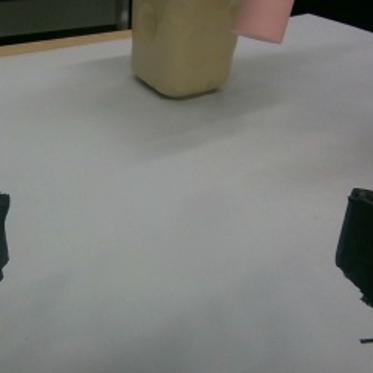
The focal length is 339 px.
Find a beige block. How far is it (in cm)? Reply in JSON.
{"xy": [184, 47], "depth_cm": 28.9}
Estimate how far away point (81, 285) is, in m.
0.167
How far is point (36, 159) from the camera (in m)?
0.243
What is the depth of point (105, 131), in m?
0.276
